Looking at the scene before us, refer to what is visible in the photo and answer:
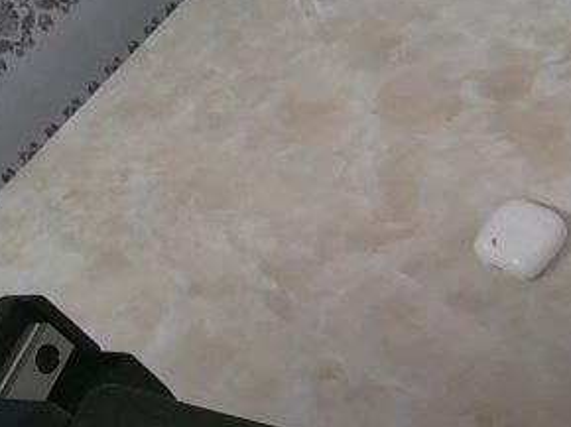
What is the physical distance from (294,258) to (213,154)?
0.137 metres

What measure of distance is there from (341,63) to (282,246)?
0.577 feet

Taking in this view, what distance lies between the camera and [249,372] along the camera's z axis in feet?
1.498

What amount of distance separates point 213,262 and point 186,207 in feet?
0.208

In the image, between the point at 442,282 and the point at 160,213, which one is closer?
the point at 442,282

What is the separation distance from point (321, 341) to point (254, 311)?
5.4 cm

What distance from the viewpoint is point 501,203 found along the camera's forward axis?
468 millimetres

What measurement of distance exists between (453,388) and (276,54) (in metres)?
0.350

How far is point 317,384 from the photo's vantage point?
43.2 cm

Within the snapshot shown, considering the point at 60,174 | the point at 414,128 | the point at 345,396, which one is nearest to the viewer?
the point at 345,396

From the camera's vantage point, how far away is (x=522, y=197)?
0.464 m

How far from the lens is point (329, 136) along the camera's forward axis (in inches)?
22.22

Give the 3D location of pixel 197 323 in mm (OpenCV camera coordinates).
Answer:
(-55, 71, 496)

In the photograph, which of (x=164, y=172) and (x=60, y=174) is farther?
(x=60, y=174)

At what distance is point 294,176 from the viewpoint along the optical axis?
55.2cm

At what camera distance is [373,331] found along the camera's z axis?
442 mm

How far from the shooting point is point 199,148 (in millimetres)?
611

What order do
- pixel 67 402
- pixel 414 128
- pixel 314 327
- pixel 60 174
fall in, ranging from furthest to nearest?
1. pixel 60 174
2. pixel 414 128
3. pixel 314 327
4. pixel 67 402

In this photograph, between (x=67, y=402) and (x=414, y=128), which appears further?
(x=414, y=128)

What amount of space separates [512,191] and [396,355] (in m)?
0.129

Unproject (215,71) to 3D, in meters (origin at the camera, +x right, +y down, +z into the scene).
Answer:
(-0.056, -0.115, 0.669)

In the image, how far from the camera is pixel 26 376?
15.3 cm

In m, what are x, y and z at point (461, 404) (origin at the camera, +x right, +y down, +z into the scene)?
(0.092, 0.100, 0.391)
